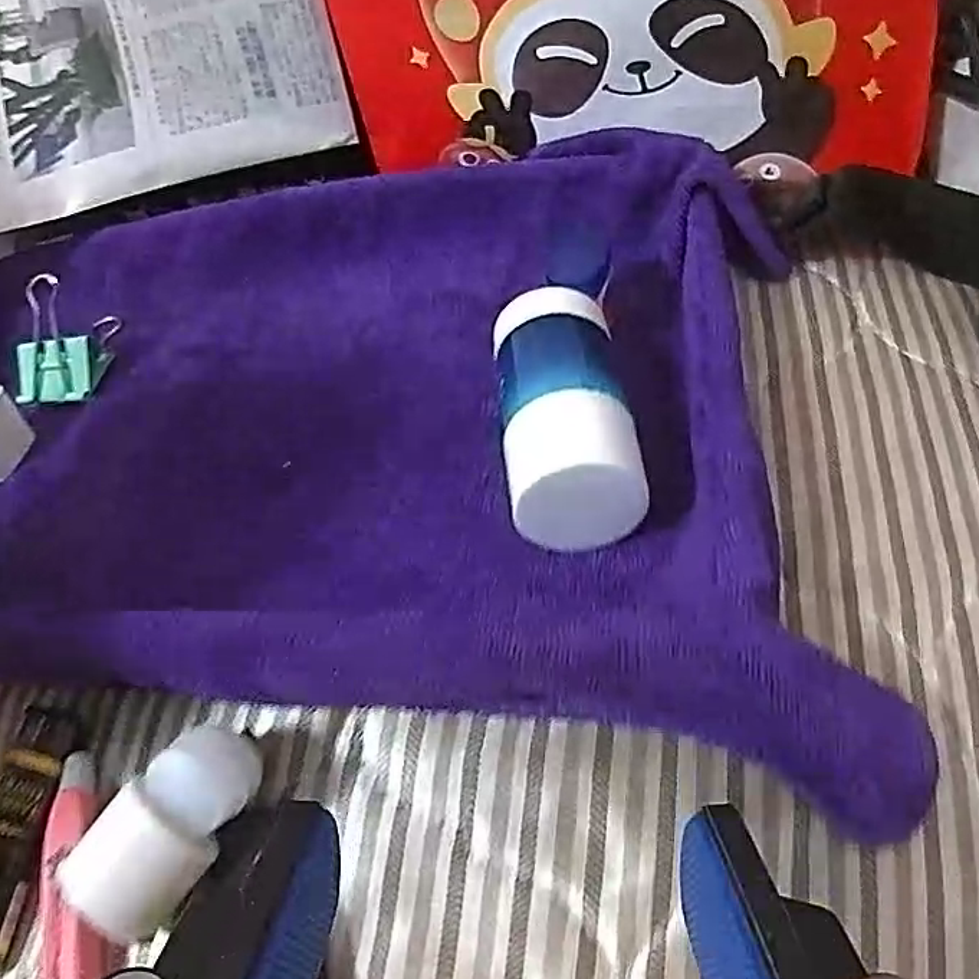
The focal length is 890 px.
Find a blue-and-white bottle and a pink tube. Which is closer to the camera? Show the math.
Blue-and-white bottle: pixel (565, 414), depth ≈ 22.4 cm
Pink tube: pixel (63, 940), depth ≈ 19.2 cm
Comparison: 19.2 < 22.4
Closer: pink tube
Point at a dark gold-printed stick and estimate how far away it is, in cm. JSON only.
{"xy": [7, 846], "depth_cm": 21.2}
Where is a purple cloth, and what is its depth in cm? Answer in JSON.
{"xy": [321, 515], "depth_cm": 26.5}
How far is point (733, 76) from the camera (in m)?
0.28
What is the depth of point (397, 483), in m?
0.27
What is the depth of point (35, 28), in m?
0.28
